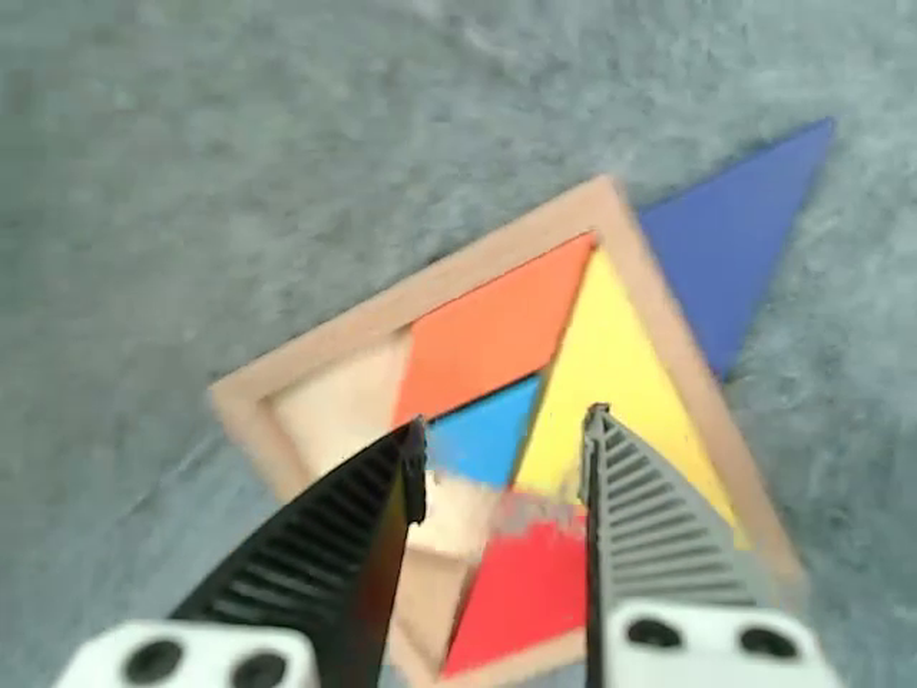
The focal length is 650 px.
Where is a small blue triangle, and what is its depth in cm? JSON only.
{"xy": [476, 440], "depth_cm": 17.1}
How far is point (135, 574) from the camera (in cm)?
20.8
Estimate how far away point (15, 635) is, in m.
0.222
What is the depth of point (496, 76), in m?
0.152
